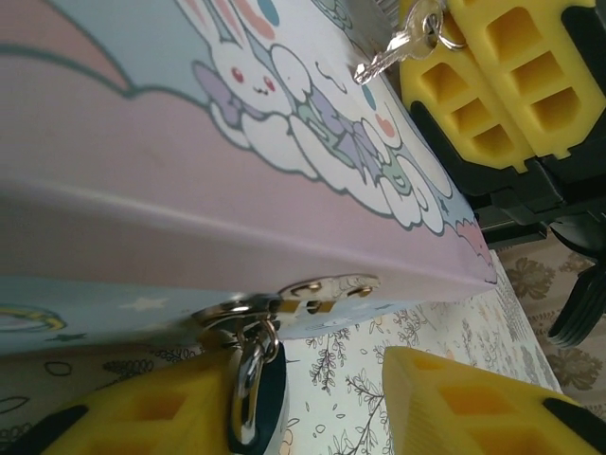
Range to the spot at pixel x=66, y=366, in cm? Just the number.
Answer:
8.3
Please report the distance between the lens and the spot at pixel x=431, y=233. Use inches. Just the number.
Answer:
3.3
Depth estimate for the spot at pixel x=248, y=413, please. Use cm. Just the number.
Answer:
7.5
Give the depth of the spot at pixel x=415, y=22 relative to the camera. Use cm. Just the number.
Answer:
9.1
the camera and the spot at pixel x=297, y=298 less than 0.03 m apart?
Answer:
no
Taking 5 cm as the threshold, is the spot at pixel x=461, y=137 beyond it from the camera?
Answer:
yes
